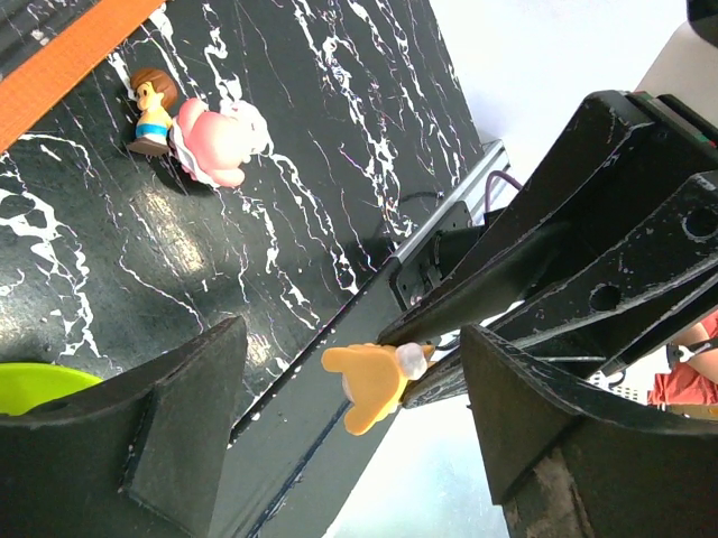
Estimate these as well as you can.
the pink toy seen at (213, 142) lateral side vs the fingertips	Left
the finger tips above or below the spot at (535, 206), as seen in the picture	Below
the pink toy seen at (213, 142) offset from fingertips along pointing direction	16 centimeters
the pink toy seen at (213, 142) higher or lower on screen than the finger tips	Higher
